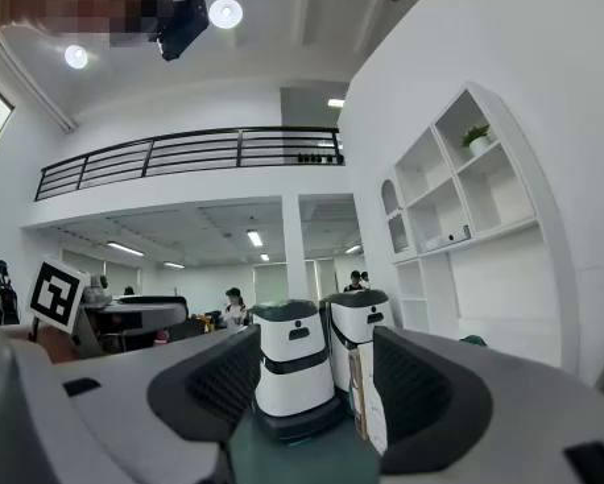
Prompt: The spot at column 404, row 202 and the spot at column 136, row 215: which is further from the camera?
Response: The spot at column 136, row 215.

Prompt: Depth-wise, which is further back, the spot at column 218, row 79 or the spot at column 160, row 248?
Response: The spot at column 160, row 248.

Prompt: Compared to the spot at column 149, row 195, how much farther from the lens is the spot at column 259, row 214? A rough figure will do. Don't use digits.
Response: One hundred twenty-seven centimetres.

